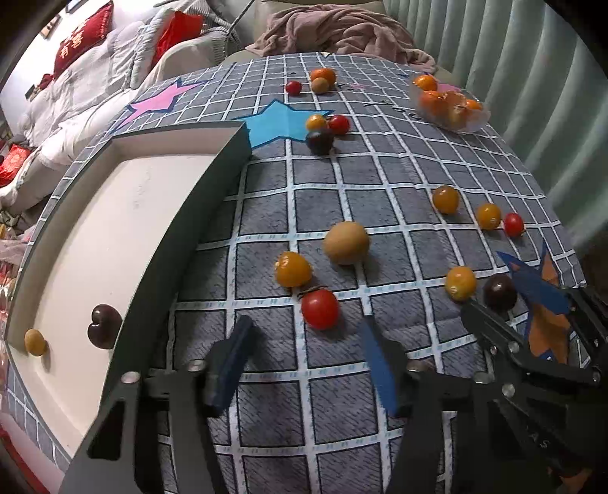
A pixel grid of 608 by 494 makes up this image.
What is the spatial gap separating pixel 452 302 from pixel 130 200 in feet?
0.910

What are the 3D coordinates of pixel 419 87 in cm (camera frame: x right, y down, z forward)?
(15.4, -23.5, 22.8)

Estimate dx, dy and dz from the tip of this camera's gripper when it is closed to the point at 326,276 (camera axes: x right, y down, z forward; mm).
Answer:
(12, -25, 9)

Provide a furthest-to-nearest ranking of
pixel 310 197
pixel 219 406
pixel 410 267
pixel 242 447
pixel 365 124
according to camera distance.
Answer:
pixel 365 124 → pixel 310 197 → pixel 410 267 → pixel 242 447 → pixel 219 406

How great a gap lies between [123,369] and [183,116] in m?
0.326

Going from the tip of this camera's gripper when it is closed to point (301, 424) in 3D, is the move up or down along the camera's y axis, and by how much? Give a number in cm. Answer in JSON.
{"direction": "down", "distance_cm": 5.0}

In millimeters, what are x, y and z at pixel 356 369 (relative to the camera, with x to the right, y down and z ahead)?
(27, 59, 113)

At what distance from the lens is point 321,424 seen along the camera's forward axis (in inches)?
3.90

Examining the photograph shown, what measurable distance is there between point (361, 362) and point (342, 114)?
0.261 m

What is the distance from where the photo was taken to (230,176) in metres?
0.168

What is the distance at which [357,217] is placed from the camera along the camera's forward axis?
0.531 ft

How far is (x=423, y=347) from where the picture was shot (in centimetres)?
11.7

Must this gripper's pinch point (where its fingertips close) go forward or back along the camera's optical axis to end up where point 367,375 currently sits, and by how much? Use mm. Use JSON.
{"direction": "back", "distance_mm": 19}

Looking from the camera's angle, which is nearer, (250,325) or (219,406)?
(219,406)

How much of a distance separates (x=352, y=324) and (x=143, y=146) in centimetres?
27.5

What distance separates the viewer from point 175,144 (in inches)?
7.45

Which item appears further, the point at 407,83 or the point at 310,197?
the point at 407,83

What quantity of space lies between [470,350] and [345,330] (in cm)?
8.4

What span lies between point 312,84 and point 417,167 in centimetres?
20.0

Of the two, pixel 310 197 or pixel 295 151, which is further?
pixel 295 151

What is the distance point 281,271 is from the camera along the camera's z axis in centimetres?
12.6

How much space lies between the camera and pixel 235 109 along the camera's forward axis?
0.253 m

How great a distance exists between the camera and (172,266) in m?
0.122

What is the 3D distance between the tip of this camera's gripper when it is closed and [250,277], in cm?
4.3

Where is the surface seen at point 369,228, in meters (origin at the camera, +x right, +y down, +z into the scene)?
(0.043, -0.022, 0.157)

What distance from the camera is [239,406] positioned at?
0.103 meters

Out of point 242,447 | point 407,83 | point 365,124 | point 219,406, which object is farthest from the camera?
point 407,83
